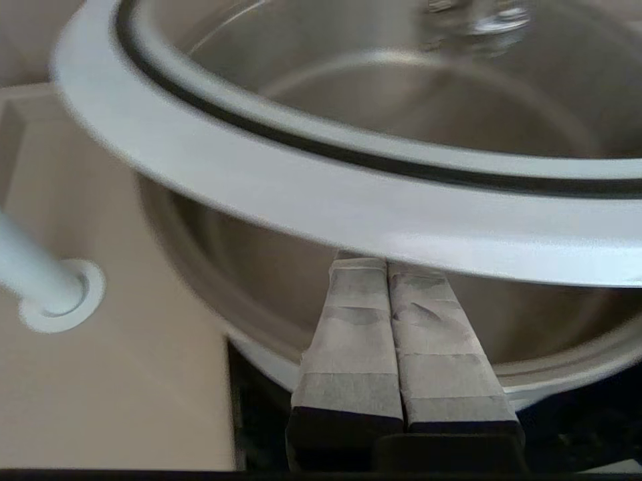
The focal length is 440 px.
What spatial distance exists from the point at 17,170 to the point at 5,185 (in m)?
0.020

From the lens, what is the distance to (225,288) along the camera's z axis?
19.4cm

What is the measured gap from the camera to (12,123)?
409mm

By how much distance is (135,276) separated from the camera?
1.104 ft

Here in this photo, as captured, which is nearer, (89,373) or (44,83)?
(89,373)

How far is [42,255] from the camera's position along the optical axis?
28.8 cm

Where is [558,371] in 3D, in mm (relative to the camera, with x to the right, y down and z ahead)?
(94, 52, 164)

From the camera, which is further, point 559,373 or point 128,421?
point 128,421

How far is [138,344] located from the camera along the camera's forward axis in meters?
0.308

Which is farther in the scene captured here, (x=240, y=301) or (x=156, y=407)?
(x=156, y=407)

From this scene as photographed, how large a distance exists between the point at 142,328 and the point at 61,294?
0.194 ft

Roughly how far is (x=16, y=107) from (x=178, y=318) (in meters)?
0.272

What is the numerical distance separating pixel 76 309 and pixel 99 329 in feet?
0.082

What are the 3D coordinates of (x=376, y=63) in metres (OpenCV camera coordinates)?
(0.045, -0.143, 0.351)

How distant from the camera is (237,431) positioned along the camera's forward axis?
0.280 meters

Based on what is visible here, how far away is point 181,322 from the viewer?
31.7 cm

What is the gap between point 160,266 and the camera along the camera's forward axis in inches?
13.41

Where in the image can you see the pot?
[552, 320]
